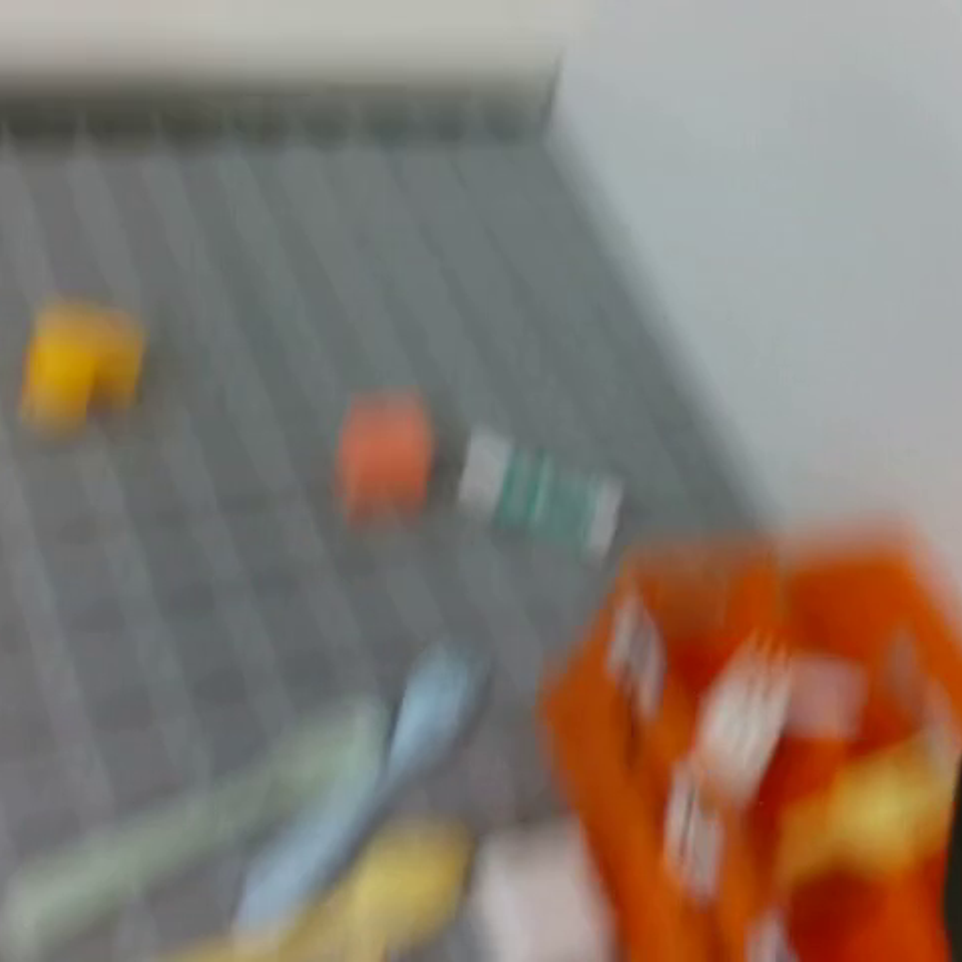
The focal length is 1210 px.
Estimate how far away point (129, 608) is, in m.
0.532
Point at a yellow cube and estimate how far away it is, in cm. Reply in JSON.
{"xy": [89, 349], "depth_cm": 56.9}
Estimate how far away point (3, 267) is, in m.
0.615
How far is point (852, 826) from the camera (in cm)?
46.1
